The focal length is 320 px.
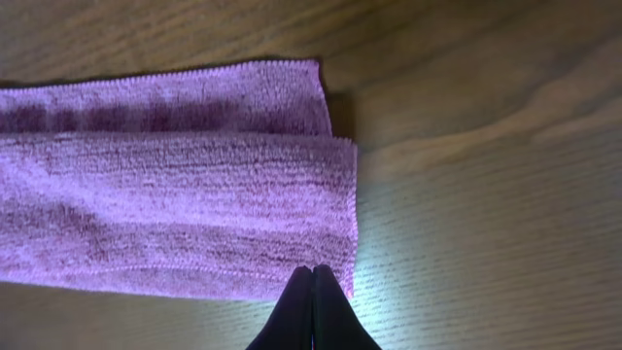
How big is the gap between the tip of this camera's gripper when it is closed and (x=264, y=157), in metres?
0.066

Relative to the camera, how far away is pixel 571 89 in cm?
13.3

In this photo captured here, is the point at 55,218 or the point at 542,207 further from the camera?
the point at 55,218

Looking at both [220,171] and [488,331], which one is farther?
[488,331]

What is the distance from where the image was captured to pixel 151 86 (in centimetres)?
15.9

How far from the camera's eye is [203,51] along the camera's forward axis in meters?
0.151

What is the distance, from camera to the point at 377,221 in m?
0.163

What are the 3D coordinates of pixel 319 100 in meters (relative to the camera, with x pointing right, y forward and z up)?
(0.005, 0.149, 0.034)

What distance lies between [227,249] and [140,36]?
0.116 metres

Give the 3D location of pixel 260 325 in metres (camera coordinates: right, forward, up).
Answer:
(-0.029, 0.194, -0.093)

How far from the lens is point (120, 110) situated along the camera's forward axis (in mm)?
165

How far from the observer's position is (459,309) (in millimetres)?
171

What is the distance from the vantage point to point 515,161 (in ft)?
0.476

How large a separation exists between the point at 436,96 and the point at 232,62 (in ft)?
0.316

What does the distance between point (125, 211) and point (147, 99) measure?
6.1 cm

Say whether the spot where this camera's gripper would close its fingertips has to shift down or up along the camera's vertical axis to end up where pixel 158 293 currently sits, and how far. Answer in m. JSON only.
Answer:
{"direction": "down", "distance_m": 0.036}

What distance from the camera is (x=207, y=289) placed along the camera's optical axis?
0.591 feet

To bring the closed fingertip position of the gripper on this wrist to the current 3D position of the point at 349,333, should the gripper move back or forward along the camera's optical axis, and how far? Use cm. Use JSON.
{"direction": "back", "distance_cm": 3.8}

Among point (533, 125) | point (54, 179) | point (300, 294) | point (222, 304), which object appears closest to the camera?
point (300, 294)

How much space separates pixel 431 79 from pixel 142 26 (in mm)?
139

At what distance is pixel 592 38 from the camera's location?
0.127 metres

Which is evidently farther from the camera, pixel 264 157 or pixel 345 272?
pixel 345 272

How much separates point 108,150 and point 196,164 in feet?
0.157

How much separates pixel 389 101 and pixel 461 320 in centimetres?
12.7

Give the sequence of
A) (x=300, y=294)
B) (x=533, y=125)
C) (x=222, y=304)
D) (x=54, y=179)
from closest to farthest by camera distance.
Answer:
(x=300, y=294) < (x=533, y=125) < (x=54, y=179) < (x=222, y=304)

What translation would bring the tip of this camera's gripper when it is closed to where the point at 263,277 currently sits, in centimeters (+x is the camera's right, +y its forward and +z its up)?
(-2.4, 7.8, -2.2)

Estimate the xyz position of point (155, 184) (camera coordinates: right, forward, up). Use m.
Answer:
(-0.074, 0.153, -0.005)
